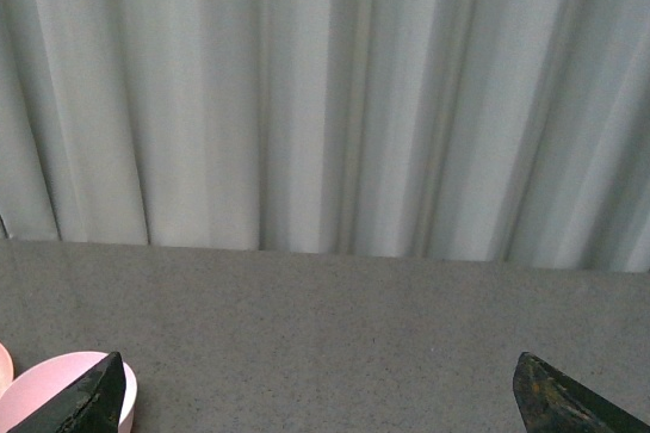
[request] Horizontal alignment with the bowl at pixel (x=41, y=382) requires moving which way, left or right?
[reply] left
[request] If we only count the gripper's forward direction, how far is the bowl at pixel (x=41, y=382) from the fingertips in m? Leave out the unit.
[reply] 0.247
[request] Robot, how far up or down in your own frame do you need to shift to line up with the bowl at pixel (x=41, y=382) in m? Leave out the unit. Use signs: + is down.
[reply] 0.252
